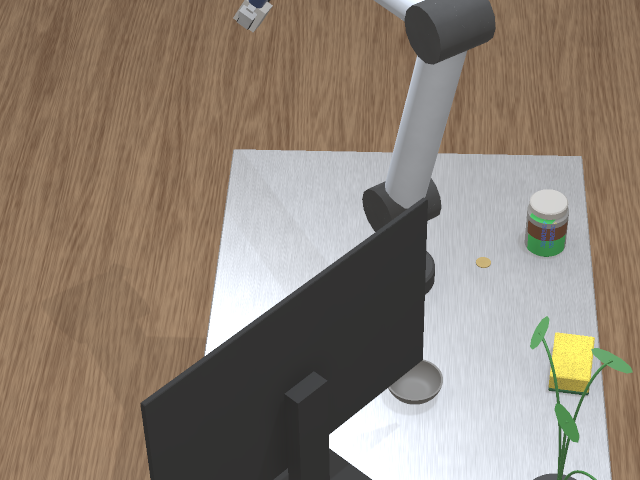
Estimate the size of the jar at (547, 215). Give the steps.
True size ≈ 11.1 cm
Endpoints: (544, 256), (550, 189)
Apparent size = sqrt((550 - 544)^2 + (256 - 189)^2) = 67 px
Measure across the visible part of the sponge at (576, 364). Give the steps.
True size ≈ 5.7 cm
Endpoints: (553, 361), (591, 366)
Apparent size = sqrt((591 - 553)^2 + (366 - 361)^2) = 38 px
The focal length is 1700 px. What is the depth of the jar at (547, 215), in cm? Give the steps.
Distance from the camera = focal length * true size / apparent size = 1700 * 11.1 / 67 = 281.6 cm
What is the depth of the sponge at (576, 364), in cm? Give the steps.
Distance from the camera = focal length * true size / apparent size = 1700 * 5.7 / 38 = 255.0 cm
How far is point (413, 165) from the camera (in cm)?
252.7
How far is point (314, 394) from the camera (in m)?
2.222
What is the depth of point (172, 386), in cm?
201.7
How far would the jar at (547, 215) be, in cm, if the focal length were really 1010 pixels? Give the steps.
Distance from the camera = focal length * true size / apparent size = 1010 * 11.1 / 67 = 167.3 cm
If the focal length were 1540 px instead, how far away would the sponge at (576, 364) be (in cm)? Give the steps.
Distance from the camera = focal length * true size / apparent size = 1540 * 5.7 / 38 = 231.0 cm
